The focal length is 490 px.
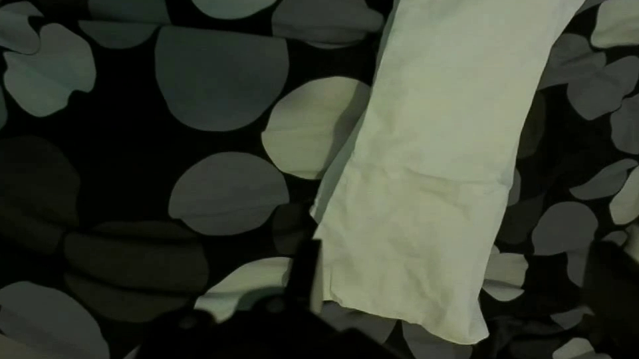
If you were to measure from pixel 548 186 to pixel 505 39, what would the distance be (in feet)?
0.713

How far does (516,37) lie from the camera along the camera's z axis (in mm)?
384

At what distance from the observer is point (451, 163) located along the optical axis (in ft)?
1.293

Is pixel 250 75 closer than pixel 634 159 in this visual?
Yes

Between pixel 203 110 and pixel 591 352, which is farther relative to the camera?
pixel 591 352

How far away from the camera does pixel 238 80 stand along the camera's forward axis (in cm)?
37.5

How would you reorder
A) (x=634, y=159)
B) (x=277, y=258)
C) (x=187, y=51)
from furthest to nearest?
(x=634, y=159) → (x=277, y=258) → (x=187, y=51)

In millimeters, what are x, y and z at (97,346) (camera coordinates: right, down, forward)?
(-194, 147, 441)

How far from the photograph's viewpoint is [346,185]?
0.390 metres

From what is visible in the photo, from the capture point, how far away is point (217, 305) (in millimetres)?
431

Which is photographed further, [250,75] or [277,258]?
[277,258]

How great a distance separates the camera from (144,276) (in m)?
0.420

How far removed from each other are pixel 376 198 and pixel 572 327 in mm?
470

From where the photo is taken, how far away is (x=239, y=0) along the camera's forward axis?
36.0 cm

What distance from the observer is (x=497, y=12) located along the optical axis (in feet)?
1.228

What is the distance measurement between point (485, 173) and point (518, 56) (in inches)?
3.87

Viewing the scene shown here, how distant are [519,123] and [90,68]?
353 mm

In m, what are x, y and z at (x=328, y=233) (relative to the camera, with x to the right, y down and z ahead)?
(0.008, 0.046, 0.410)

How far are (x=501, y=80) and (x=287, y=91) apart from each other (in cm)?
17.3

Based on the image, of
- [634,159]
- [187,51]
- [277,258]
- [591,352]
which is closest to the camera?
[187,51]

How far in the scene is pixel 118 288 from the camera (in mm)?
423

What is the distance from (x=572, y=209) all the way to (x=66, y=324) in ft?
1.778

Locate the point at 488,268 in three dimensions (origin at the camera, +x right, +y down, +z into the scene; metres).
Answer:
(0.202, 0.107, 0.564)
